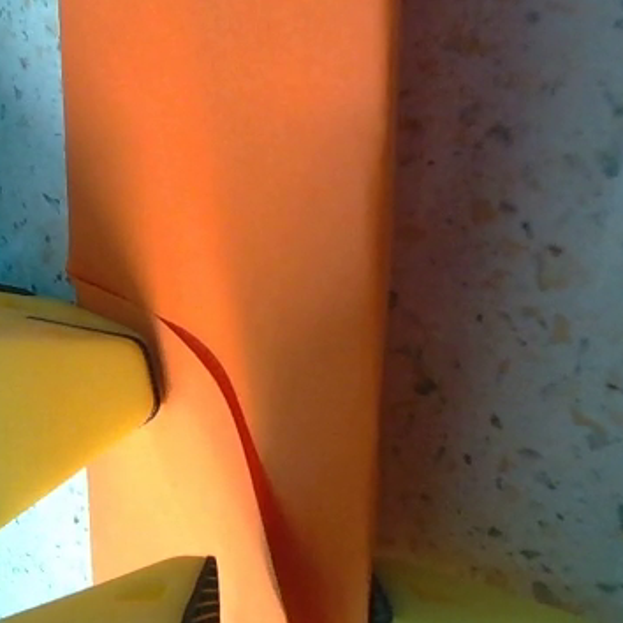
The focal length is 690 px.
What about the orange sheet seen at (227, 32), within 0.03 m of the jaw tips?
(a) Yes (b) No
(b) No

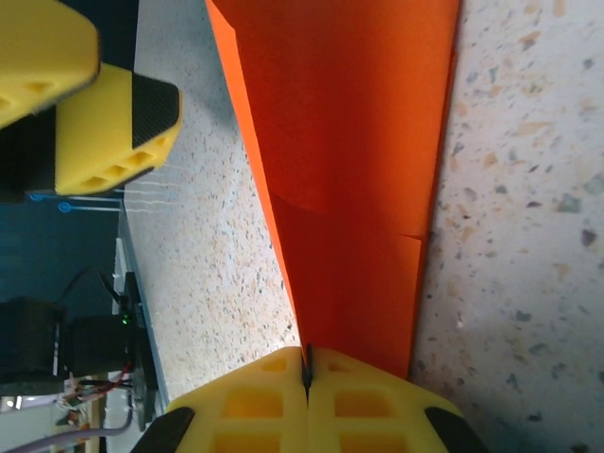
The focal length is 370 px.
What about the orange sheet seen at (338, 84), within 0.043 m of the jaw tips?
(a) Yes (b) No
(b) No

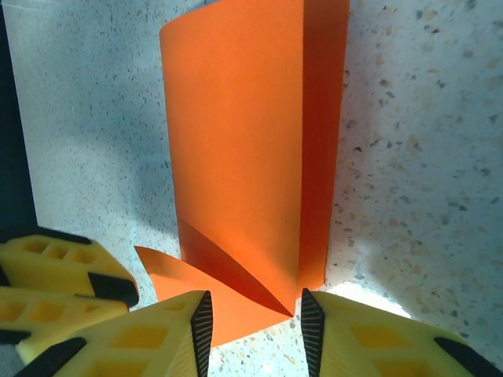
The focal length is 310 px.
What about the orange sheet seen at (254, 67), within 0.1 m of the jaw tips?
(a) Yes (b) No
(a) Yes

